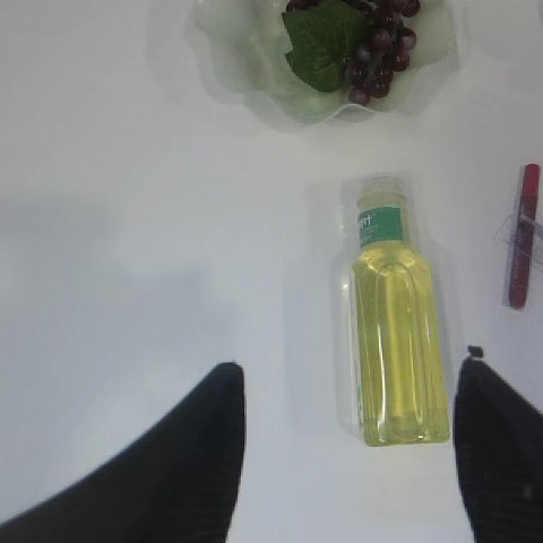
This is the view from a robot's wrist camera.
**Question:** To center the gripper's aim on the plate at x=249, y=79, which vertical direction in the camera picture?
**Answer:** up

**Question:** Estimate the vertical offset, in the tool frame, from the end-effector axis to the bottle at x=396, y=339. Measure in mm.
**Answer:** down by 131mm

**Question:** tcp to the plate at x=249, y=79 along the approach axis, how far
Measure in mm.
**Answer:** 408mm

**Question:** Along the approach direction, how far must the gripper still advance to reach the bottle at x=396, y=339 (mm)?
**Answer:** 254mm

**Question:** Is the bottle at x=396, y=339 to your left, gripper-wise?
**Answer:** no

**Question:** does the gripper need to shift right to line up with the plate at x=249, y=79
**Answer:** no

